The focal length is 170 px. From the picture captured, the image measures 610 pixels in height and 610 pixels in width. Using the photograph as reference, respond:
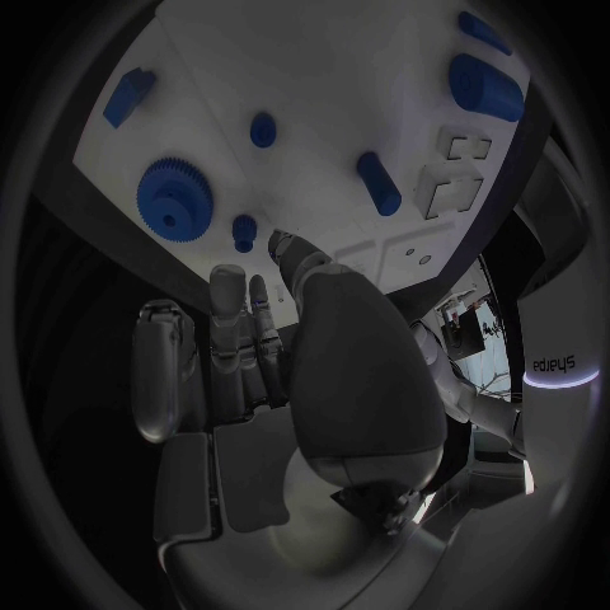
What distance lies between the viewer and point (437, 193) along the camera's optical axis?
0.367 feet

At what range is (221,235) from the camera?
5.79 inches

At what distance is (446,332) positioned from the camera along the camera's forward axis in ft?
4.347

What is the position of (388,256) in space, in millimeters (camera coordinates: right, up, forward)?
(116, 52, 206)

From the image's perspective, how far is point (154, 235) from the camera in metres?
0.123

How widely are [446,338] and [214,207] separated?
1976 millimetres

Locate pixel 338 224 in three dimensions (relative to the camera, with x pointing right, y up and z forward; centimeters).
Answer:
(3.8, 6.5, 16.4)

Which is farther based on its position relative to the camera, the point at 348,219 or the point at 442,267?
the point at 442,267

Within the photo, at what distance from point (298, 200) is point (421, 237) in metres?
0.169

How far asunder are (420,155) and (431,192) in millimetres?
28

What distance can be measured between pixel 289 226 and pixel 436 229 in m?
0.195

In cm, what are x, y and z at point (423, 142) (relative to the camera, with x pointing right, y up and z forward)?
(9.9, 10.5, 9.2)

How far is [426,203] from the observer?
4.96 inches

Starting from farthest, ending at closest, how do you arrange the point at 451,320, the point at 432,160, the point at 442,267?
the point at 451,320 → the point at 442,267 → the point at 432,160

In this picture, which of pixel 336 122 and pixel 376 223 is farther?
pixel 376 223

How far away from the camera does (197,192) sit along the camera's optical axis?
0.318ft

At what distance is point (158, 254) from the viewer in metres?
0.142

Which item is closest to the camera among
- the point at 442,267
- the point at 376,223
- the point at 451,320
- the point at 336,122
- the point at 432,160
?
the point at 336,122

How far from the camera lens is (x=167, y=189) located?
0.281 feet

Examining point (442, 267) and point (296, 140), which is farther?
point (442, 267)

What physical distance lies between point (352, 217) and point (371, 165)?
0.224ft

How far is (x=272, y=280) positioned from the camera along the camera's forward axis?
0.732ft

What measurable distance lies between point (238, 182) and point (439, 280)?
433 mm
